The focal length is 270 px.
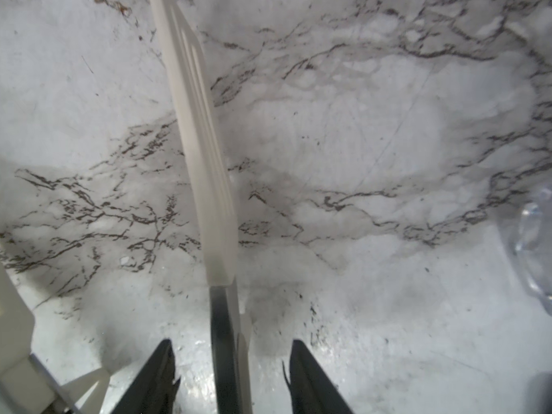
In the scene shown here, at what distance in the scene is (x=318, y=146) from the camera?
124 millimetres

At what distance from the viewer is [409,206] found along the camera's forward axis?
12.8cm

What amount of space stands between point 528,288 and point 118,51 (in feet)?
0.674

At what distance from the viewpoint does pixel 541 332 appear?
135 mm

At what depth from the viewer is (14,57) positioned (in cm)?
10.9

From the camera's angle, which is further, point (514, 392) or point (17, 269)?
point (514, 392)

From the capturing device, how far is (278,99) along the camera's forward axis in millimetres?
121

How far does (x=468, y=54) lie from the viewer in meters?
0.128

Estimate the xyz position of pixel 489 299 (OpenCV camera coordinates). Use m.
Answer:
(0.090, 0.038, 0.133)

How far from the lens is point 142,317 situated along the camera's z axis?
0.119 meters

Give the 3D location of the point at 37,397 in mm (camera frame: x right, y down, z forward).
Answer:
(-89, 67, 88)

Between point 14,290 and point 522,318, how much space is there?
221mm

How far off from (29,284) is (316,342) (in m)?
0.139

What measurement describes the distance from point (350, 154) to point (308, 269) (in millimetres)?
51

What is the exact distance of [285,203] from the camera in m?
0.123

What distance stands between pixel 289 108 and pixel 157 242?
0.083m

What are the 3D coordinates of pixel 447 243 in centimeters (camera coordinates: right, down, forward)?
(7.3, 1.5, 13.0)

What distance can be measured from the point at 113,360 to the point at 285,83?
0.145 m

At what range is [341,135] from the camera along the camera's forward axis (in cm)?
12.4

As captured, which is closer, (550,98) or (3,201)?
(3,201)
